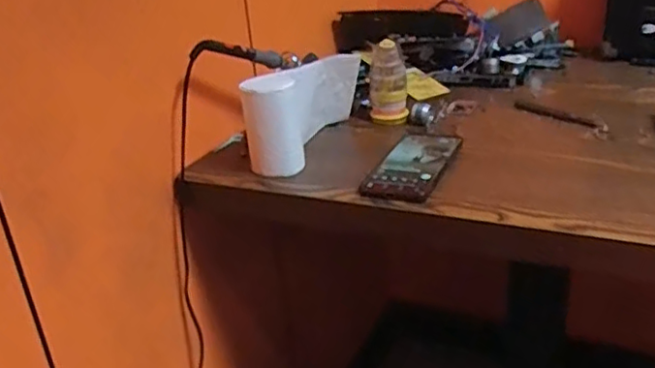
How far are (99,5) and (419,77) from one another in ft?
1.619

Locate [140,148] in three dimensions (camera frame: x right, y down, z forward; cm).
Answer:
(-21.9, -4.2, 74.2)

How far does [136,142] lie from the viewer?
733mm

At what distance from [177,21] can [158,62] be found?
50 millimetres

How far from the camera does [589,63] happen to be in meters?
0.979

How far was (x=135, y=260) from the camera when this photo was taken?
712 millimetres

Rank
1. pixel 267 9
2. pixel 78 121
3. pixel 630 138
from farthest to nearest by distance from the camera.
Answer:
pixel 267 9 → pixel 630 138 → pixel 78 121

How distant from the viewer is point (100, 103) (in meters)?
0.667

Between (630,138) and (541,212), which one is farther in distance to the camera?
(630,138)

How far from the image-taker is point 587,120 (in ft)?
2.522

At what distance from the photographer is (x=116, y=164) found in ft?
2.352

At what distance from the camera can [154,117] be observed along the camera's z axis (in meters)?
0.743

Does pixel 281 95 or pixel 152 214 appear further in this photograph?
pixel 152 214

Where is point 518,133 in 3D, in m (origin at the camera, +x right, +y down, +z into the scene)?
(0.226, -0.060, 0.747)

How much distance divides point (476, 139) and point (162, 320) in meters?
0.420

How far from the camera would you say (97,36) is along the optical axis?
0.609 m

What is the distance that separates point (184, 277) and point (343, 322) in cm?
46.6

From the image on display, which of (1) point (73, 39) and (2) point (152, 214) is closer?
(1) point (73, 39)

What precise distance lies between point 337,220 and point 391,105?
30.7 cm

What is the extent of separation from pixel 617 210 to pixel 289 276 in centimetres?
57.5

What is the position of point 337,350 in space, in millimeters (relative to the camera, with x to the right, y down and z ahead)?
(19, 308, 1173)

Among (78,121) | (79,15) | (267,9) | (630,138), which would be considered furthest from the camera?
(267,9)

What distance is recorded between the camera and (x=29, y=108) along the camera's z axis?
578mm
